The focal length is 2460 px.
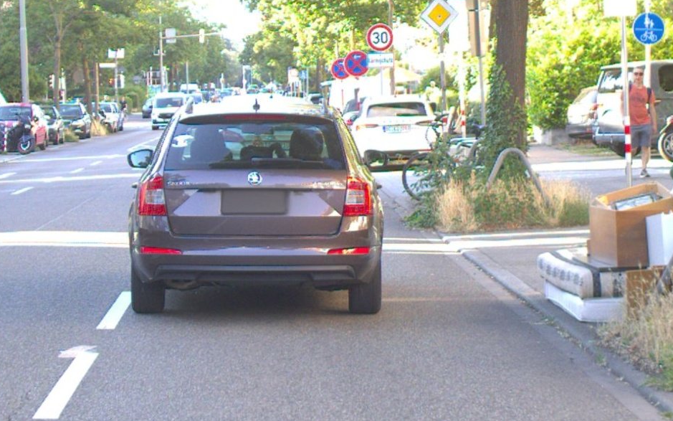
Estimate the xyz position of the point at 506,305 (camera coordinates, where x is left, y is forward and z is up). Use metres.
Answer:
(-1.24, 18.02, -0.68)

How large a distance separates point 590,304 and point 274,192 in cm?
230

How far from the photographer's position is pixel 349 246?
15.8 m

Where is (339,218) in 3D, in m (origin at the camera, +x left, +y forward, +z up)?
(-0.02, 15.75, -0.05)

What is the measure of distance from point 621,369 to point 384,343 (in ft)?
6.12

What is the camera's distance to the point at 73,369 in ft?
44.9

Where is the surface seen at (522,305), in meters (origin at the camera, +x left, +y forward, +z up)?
(-1.36, 18.04, -0.69)

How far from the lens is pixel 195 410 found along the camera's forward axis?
11.9 m

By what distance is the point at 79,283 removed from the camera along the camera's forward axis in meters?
19.8

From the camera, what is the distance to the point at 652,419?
1178 centimetres

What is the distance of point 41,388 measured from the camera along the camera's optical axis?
12841mm

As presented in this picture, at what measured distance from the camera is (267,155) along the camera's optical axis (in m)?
15.8

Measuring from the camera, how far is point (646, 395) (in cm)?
1277

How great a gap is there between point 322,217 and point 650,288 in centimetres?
214

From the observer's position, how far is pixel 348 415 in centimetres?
1186
